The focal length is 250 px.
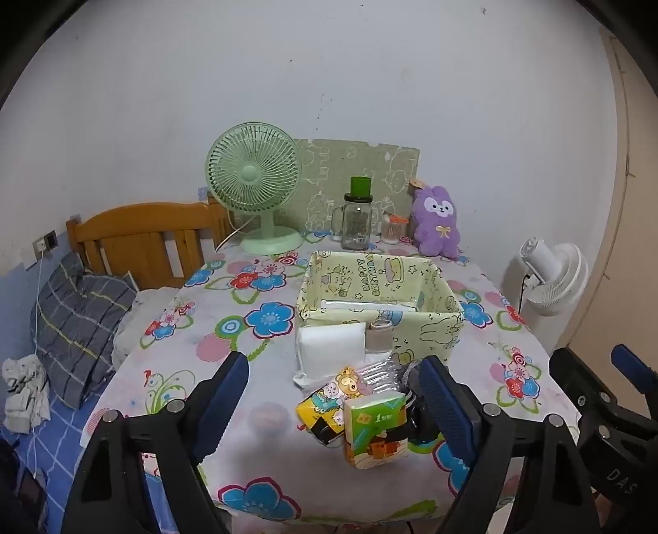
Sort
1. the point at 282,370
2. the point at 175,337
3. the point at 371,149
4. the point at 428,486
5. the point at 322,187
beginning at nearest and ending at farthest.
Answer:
1. the point at 428,486
2. the point at 282,370
3. the point at 175,337
4. the point at 371,149
5. the point at 322,187

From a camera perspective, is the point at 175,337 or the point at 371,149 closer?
the point at 175,337

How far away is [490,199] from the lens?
0.695 metres

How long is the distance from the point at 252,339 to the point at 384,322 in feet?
0.668

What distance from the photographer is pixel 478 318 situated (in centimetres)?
41.5

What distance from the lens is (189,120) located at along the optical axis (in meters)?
0.577

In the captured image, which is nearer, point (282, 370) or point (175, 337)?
point (282, 370)

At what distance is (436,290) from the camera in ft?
1.121

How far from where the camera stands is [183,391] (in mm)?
265

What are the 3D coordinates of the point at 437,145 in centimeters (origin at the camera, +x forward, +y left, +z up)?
(62.4, -31.7, 42.3)

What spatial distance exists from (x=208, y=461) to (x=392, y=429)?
190 mm

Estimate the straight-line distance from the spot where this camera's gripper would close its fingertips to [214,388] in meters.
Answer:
0.067

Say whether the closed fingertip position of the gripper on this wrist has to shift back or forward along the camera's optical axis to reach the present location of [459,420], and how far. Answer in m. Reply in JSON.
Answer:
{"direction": "back", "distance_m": 0.063}

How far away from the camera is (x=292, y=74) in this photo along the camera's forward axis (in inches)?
20.58

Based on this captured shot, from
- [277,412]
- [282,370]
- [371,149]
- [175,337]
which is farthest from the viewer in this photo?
[371,149]

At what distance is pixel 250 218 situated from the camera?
0.754 metres

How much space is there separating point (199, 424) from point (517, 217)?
1.016 metres

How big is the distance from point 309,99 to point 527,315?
1.260 m

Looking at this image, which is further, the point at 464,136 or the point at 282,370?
the point at 464,136

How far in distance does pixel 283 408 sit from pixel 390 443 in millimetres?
127

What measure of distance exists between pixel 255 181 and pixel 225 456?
48.8cm

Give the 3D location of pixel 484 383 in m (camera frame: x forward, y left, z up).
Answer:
(0.288, -0.212, -0.134)

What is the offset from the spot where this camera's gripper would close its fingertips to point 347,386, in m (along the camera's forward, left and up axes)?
(0.099, -0.015, -0.060)

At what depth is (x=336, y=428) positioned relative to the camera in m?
0.216

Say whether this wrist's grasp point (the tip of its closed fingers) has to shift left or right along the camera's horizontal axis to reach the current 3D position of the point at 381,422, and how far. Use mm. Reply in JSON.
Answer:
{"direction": "right", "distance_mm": 44}

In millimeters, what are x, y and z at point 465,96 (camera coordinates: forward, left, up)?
(527, -408, 582)

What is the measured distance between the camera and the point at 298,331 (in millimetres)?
253
